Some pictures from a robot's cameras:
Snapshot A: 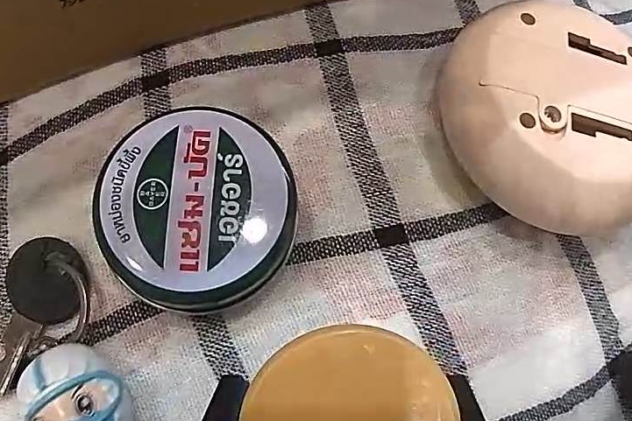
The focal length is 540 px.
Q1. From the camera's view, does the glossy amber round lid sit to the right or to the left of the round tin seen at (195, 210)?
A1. right

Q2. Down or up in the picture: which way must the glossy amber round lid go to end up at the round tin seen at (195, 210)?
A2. up

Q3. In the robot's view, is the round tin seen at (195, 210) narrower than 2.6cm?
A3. no

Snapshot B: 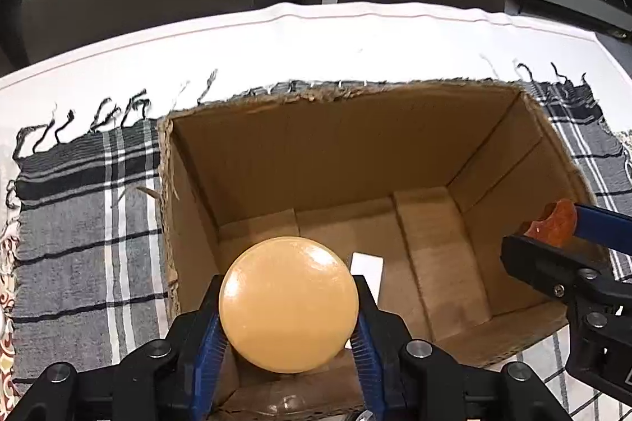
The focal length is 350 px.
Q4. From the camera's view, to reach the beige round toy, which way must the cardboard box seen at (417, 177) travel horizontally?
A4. left

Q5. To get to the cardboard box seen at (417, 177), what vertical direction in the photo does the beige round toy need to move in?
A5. up

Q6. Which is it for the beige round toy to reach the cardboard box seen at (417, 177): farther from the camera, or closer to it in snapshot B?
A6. farther

